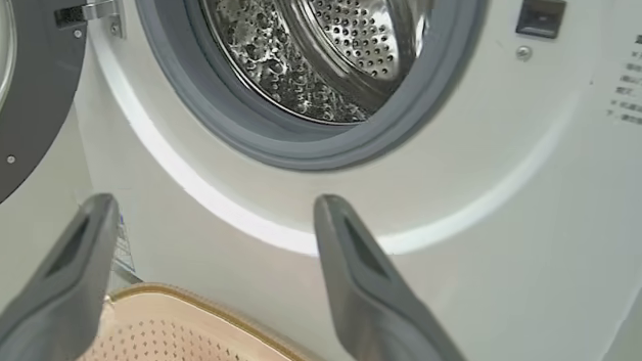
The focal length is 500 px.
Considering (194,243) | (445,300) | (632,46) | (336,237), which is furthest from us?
(194,243)

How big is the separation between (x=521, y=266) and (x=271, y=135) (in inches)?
9.19

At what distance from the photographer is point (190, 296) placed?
537mm

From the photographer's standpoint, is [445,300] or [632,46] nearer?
[632,46]

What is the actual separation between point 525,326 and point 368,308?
1.146ft

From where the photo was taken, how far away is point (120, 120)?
54.9 centimetres

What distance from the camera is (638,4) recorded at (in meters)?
0.288

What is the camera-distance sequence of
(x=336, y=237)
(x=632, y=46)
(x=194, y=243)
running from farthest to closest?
(x=194, y=243) > (x=632, y=46) > (x=336, y=237)

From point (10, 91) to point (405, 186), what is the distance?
36.8 centimetres

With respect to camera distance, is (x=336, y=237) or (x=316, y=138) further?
(x=316, y=138)

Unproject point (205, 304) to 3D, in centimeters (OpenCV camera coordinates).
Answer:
(-12.4, 13.5, 53.0)

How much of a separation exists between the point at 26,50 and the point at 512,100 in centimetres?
40.9

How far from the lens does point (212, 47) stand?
1.797ft

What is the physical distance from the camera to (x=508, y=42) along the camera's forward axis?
0.341 m

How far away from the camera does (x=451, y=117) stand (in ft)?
1.246

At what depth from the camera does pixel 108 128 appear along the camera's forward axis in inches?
22.28

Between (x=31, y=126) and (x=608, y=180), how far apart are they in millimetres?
475

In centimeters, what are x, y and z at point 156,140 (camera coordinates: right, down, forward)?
(-18.5, -4.7, 54.7)

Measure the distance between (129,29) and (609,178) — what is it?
1.425 feet

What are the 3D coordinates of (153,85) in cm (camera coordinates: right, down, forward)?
(-18.0, -10.6, 52.4)

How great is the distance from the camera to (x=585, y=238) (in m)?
0.349

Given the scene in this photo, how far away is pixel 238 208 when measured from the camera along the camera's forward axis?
0.523m

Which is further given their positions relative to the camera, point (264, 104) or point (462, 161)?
point (264, 104)
